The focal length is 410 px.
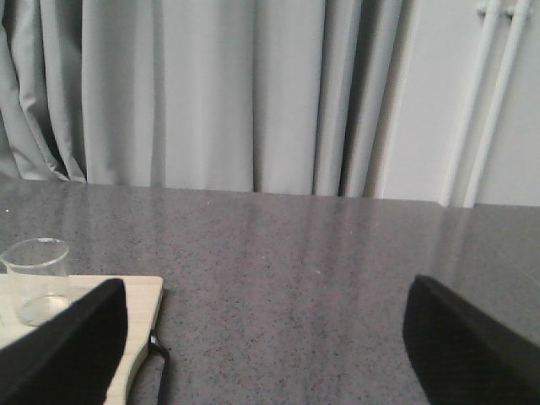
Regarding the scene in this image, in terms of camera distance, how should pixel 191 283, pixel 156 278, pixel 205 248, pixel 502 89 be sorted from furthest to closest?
pixel 502 89 → pixel 205 248 → pixel 191 283 → pixel 156 278

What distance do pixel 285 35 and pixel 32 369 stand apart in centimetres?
67.9

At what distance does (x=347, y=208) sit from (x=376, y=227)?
3.22 inches

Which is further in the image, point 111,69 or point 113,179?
point 113,179

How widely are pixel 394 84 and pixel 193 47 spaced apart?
0.350 metres

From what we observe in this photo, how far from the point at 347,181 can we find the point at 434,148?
16.8cm

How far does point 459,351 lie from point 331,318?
1.150 ft

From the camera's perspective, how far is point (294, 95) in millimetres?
712

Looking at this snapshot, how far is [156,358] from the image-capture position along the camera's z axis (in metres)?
0.350

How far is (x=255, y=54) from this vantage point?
69.7 centimetres

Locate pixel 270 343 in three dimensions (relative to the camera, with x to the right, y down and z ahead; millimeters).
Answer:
(-2, 139, 383)

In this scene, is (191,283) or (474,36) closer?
(191,283)

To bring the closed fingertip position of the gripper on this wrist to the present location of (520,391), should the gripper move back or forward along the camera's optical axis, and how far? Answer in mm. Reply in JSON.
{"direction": "back", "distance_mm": 47}

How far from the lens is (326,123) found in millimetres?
729

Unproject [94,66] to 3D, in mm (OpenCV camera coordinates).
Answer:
(-284, -202, 662)

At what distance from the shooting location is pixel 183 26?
69.2 centimetres

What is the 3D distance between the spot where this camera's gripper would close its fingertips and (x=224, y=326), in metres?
0.304

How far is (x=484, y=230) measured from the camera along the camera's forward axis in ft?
2.210

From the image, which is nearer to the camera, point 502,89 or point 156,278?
point 156,278

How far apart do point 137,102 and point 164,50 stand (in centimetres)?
10.0

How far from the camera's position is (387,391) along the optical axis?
1.119 ft

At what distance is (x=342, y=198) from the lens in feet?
2.516

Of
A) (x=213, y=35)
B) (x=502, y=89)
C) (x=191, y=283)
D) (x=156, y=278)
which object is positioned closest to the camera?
(x=156, y=278)

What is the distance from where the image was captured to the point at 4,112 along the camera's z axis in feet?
2.234

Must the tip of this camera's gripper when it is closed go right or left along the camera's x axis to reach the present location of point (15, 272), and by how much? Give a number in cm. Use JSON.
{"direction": "left", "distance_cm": 20.4}

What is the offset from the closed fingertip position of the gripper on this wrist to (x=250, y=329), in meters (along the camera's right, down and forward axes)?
(-0.023, 0.099, 0.282)

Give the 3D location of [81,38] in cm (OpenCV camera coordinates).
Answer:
(-30.5, -24.7, 66.4)
